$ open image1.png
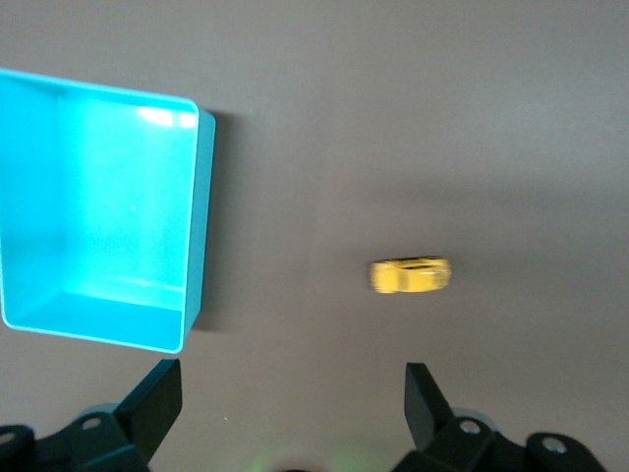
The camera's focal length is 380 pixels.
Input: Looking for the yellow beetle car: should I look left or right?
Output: right
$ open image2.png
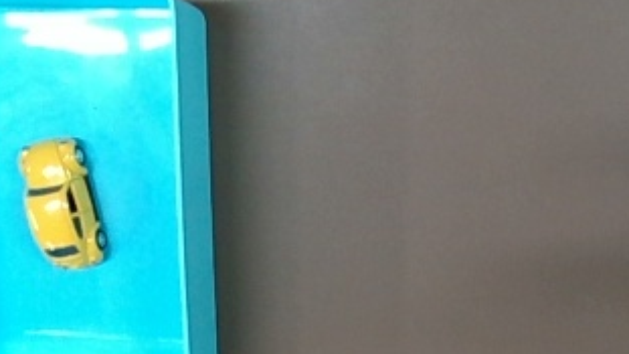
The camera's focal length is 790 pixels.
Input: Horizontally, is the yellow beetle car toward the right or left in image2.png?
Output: left
